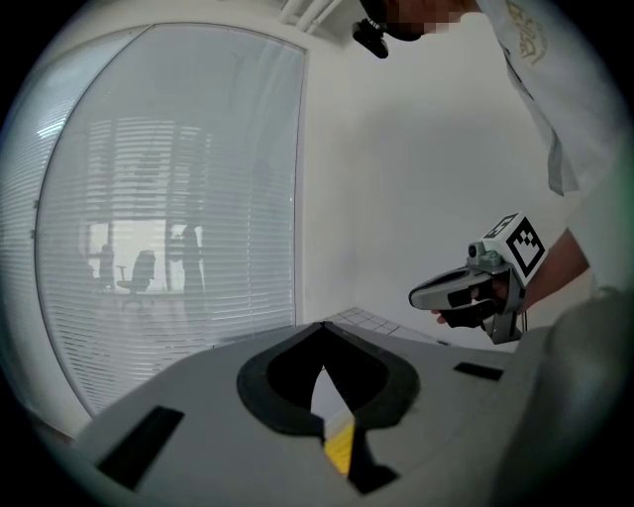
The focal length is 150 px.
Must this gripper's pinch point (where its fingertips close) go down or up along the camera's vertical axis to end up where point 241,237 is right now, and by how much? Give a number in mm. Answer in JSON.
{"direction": "up", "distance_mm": 99}

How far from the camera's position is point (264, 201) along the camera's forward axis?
461 millimetres

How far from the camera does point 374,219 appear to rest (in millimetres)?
585

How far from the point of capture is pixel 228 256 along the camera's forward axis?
16.08 inches

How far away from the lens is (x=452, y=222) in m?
0.344

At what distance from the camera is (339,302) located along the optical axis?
0.613 meters

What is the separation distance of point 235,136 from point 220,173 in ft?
0.500

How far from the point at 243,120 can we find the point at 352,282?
2.571 feet

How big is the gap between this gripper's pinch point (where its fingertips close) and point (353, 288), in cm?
57.7

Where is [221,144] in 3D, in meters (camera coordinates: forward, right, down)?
(0.371, -0.313, -0.350)

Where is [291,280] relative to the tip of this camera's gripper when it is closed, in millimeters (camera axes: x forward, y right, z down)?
(410, -102, 50)

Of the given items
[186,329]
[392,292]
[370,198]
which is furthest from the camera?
[370,198]

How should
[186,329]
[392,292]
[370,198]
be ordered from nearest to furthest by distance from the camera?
1. [186,329]
2. [392,292]
3. [370,198]

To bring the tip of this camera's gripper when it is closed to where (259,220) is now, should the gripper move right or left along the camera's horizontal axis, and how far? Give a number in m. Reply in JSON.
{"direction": "left", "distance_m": 0.198}

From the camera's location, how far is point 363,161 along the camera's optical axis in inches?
24.66

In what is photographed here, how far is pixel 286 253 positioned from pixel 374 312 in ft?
1.404

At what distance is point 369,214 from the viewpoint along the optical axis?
2.003ft

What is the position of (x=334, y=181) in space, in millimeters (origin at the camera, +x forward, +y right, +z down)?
(595, 68, -297)

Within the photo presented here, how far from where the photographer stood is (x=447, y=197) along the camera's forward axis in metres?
0.351

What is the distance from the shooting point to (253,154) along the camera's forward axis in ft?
1.411

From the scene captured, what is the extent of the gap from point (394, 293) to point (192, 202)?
72.5 cm

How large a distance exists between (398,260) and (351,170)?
463 mm

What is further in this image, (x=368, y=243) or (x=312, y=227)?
(x=368, y=243)

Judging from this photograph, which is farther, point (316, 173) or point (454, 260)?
point (316, 173)

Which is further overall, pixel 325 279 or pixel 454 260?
pixel 325 279

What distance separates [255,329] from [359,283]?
462mm

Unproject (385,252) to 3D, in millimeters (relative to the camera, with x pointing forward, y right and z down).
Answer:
(541, 258, 1)
